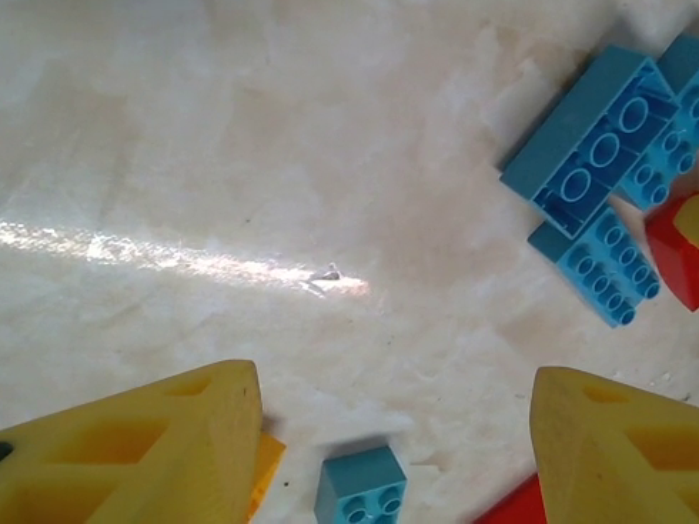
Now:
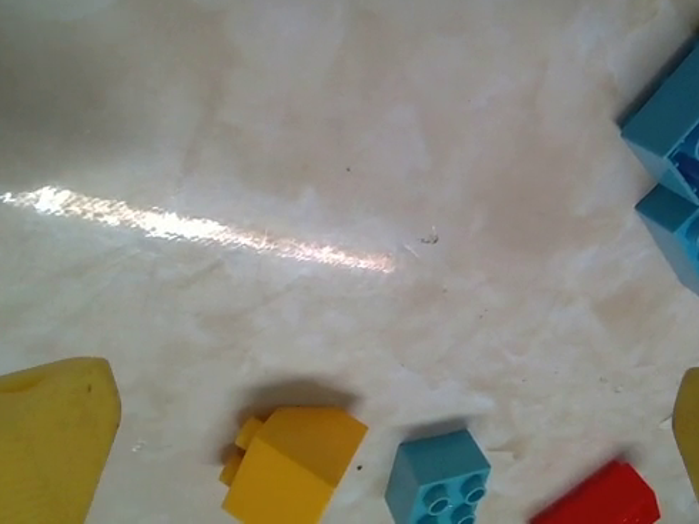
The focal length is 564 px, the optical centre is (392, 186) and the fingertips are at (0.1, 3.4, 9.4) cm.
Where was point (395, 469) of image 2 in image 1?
[321, 484]
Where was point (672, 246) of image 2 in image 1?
[562, 273]
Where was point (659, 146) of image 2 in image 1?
[528, 190]
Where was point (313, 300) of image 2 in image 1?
[226, 334]
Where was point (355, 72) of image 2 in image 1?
[247, 139]
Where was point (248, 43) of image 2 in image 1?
[148, 121]
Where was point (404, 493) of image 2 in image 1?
[327, 506]
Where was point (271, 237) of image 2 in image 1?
[182, 282]
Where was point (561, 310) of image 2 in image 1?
[467, 334]
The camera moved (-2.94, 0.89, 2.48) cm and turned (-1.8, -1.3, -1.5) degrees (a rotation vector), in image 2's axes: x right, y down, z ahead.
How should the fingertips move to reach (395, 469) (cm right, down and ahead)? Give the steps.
In image 1: (321, 484)
Lens distortion: small
Without the rotation = (321, 484) rotated by (1.8, 1.3, 1.5) degrees = (328, 459)
Shift in x = 328 - 395 = -67 px
Pixels from centre = 328 - 392 = -64 px
Depth = (focal length * move right - pixels from centre * move ahead) / shift = (564 * (-2.94) - (-64) * 2.48) / (-67) = (-1658.16 - (-158.72)) / (-67) = -1499.44 / (-67) = 22.4 cm
Right of the camera = (x - centre x) * depth / focal length = (395 - 392) * 22.4 / 564 = 0.1 cm
Down from the camera = (y - centre y) * depth / focal length = (469 - 186) * 22.4 / 564 = 11.2 cm
Offset = (right, down, depth) - fingertips = (0.1, 11.2, 22.4) - (0.1, 3.4, 9.4) = (0.0, 7.8, 13.0) cm
Is that point where the fingertips would close? no
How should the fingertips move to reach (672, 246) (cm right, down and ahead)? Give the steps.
In image 1: (562, 273)
Lens distortion: small
Without the rotation = (562, 273) rotated by (1.8, 1.3, 1.5) degrees = (573, 260)
Shift in x = 573 - 672 = -99 px
Pixels from centre = 573 - 392 = 181 px
Depth = (focal length * move right - pixels from centre * move ahead) / shift = (564 * (-2.94) - 181 * 2.48) / (-99) = (-1658.16 - 448.88) / (-99) = -2107.04 / (-99) = 21.3 cm
Right of the camera = (x - centre x) * depth / focal length = (672 - 392) * 21.3 / 564 = 10.6 cm
Down from the camera = (y - centre y) * depth / focal length = (246 - 186) * 21.3 / 564 = 2.3 cm
Offset = (right, down, depth) - fingertips = (10.6, 2.3, 21.3) - (0.1, 3.4, 9.4) = (10.5, -1.1, 11.9) cm
Is that point where the fingertips would close? no
